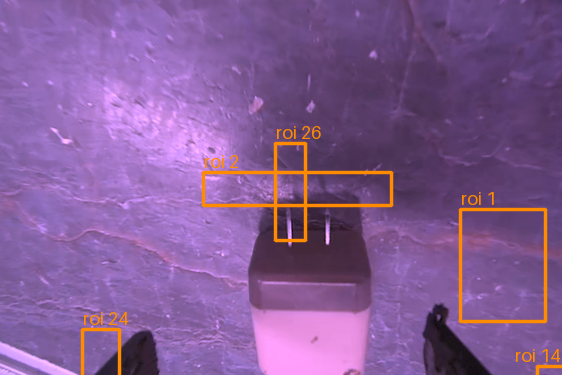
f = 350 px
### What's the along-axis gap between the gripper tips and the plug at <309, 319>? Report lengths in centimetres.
2.1

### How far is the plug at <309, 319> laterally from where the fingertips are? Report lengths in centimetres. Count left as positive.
-0.7

